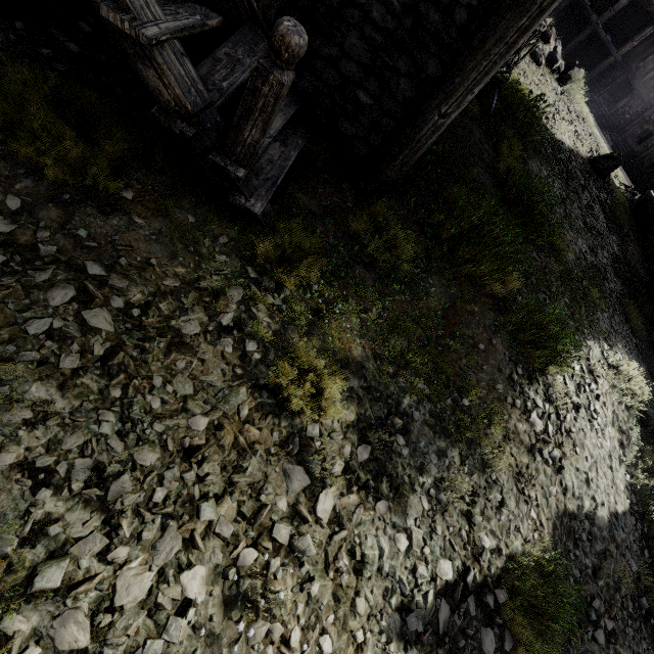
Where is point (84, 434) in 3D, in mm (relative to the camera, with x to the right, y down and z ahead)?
(-1793, 797, 2416)

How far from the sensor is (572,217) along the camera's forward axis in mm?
9461

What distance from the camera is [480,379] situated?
4883 mm

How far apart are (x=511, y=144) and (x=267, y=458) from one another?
970 centimetres

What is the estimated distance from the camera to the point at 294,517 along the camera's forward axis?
298 cm

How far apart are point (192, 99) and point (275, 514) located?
3890 millimetres

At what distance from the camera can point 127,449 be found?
2.52 meters

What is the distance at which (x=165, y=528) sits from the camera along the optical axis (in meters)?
2.46

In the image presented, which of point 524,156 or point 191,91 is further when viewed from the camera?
point 524,156

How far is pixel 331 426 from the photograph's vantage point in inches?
139

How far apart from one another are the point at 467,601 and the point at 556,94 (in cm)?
1885

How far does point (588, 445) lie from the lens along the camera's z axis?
577cm

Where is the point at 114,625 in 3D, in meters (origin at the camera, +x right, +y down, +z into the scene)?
(-1.38, 1.94, 2.13)

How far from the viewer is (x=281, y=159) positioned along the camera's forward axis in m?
4.39

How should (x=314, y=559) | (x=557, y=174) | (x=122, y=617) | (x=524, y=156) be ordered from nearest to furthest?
(x=122, y=617), (x=314, y=559), (x=524, y=156), (x=557, y=174)

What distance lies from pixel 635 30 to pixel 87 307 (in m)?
34.7

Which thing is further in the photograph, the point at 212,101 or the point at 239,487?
the point at 212,101

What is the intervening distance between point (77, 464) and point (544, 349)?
19.5ft

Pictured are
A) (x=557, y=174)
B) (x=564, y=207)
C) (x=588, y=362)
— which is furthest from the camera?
(x=557, y=174)

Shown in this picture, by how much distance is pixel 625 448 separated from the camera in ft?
22.1

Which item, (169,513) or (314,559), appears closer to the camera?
(169,513)

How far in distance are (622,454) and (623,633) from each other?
3.13 meters

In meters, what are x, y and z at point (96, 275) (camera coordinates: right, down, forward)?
(-2.02, -0.45, 2.87)
